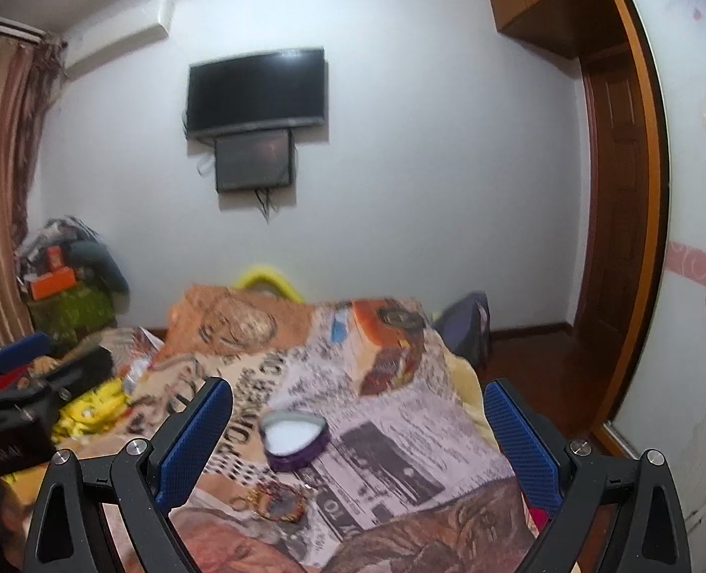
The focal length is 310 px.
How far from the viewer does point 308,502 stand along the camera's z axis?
0.933ft

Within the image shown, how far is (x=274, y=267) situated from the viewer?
158.5cm

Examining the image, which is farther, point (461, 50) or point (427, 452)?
point (461, 50)

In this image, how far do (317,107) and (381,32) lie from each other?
621 millimetres

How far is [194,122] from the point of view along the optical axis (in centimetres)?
125.6

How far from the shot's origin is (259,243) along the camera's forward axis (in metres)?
1.545

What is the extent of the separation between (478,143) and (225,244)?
4.840ft

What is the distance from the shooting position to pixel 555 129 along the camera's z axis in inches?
58.50

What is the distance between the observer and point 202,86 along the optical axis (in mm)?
1203

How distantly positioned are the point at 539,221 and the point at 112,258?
8.423ft

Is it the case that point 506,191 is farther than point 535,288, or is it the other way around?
point 535,288

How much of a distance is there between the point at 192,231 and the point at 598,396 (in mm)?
2354

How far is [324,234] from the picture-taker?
1562 millimetres

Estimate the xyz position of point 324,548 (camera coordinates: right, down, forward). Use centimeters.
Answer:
(-2.9, 25.4, 22.0)

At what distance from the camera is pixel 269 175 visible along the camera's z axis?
138.6cm

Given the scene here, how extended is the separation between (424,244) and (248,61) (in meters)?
1.360

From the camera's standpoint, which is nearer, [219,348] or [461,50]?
[219,348]

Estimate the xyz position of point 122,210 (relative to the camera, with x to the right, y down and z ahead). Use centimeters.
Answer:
(-133.2, -45.2, 139.0)

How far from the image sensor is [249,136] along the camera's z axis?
1.320 metres

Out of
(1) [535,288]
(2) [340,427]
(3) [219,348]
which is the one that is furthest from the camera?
(1) [535,288]

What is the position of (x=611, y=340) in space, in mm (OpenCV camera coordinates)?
(1584, 317, 1380)

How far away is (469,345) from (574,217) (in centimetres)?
120.9

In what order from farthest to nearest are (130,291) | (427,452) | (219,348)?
(130,291), (219,348), (427,452)
